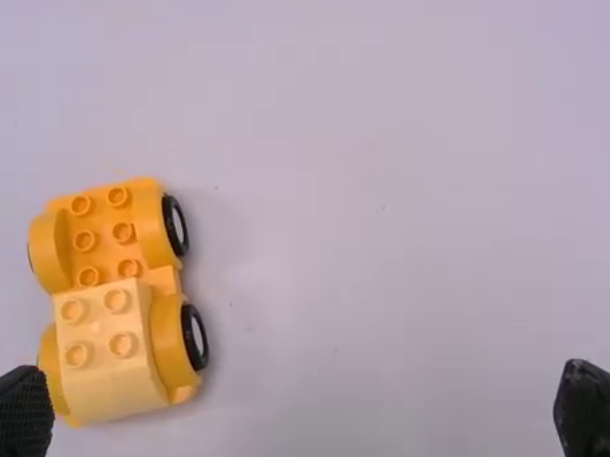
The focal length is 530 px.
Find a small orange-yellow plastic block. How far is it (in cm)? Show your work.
Position in the image: (110, 375)
Edges: (98, 286), (119, 417)
Apparent size = sqrt((119 - 98)^2 + (417 - 286)^2) = 133 px
True size: about 4.8 cm
Distance = focal length * true size / apparent size = 530 * 4.8 / 133 = 19.1 cm
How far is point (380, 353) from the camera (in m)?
0.218
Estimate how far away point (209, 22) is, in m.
0.274
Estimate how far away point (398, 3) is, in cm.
27.2
